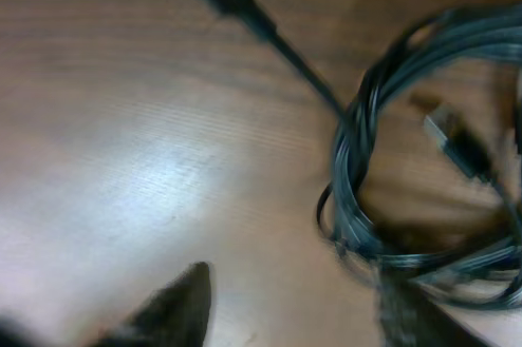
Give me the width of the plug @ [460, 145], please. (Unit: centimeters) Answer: 1.3
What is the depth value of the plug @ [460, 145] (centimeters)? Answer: 14.2
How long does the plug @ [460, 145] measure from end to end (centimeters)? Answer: 3.7
